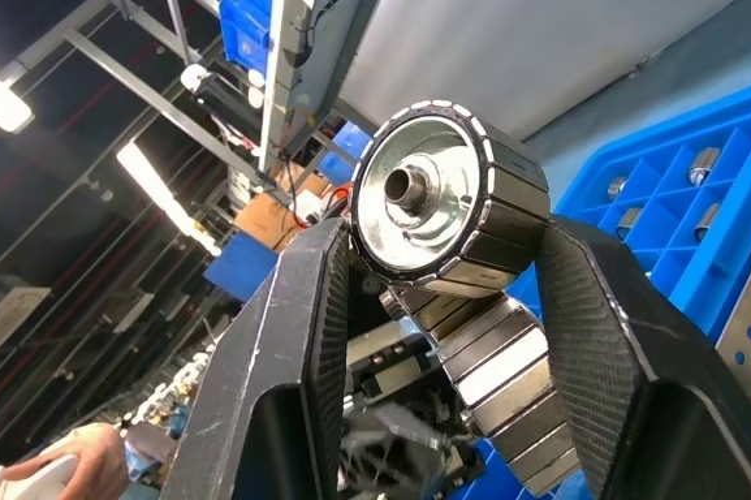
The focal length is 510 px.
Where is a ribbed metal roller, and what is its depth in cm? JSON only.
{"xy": [450, 203], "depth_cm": 9.8}
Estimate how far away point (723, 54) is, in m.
0.57
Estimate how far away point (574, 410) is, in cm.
8.0
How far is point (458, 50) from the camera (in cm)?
99.6
